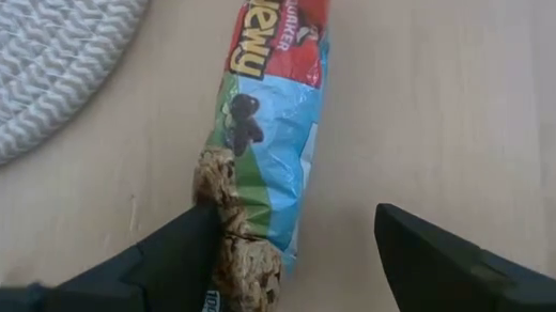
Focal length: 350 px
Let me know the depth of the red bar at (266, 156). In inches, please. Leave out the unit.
3.7
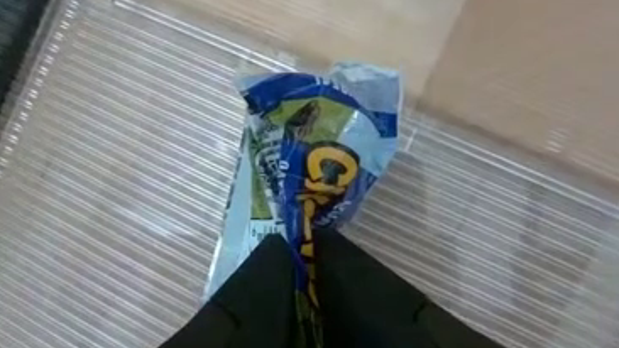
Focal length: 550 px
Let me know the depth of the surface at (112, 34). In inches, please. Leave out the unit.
5.3
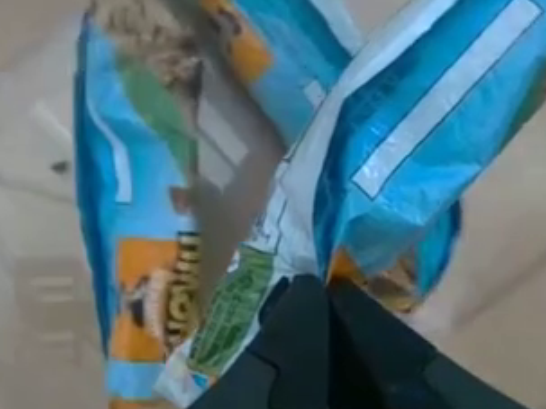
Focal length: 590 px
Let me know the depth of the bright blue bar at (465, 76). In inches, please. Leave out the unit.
4.1
